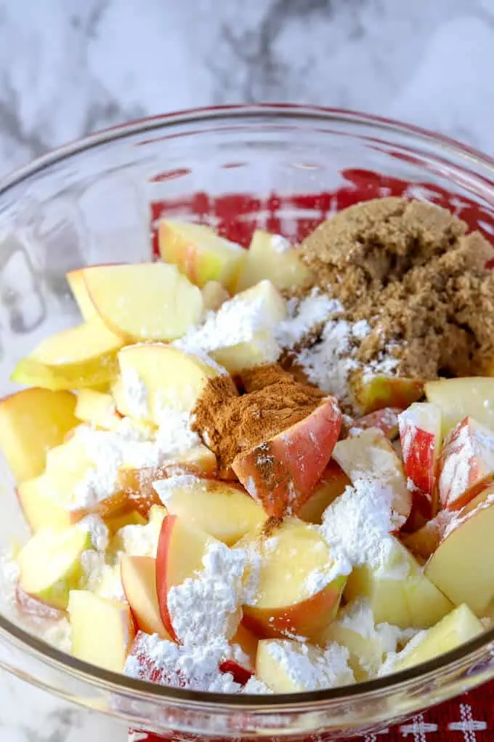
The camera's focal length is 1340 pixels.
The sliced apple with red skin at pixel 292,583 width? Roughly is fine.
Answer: 4 cm
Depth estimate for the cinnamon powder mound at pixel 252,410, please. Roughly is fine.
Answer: 49 cm
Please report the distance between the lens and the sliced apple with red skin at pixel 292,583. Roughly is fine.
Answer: 45 cm
